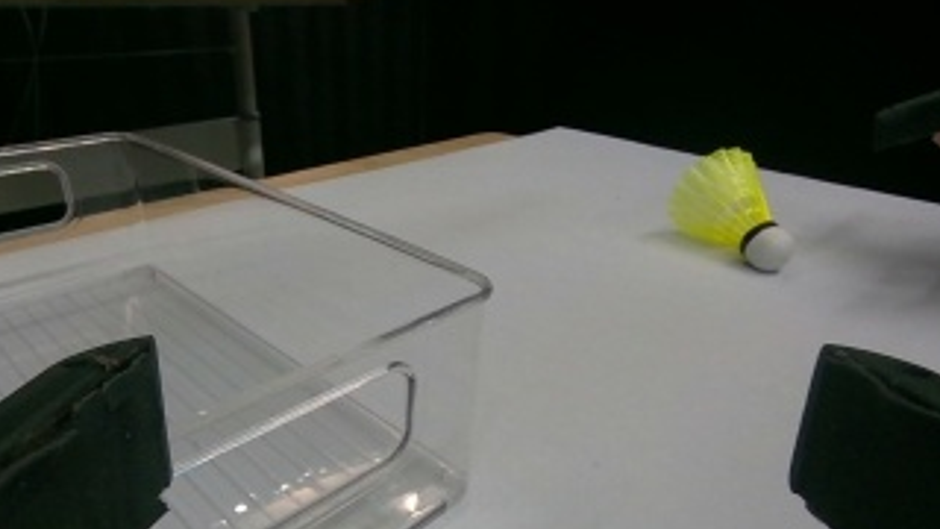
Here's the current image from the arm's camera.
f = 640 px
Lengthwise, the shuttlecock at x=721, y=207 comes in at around 0.08 meters.
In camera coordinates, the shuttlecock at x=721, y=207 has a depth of 0.41 meters.
